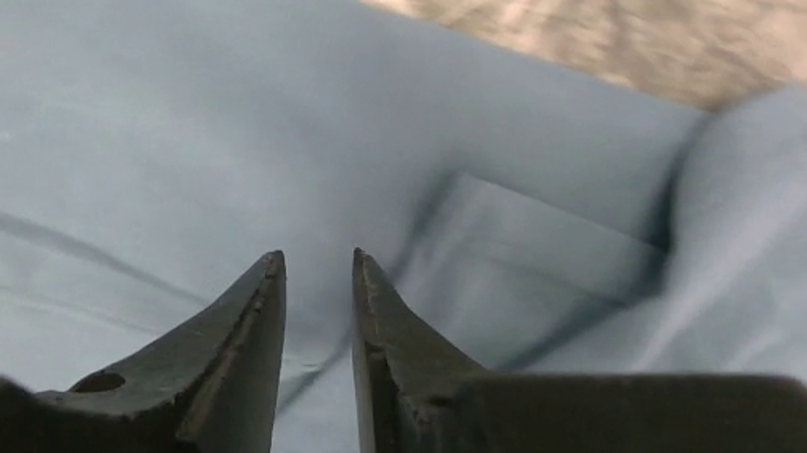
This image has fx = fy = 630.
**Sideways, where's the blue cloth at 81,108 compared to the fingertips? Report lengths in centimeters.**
About 6.6 centimeters to the left.

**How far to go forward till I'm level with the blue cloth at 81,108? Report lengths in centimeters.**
About 4.6 centimeters along the axis.

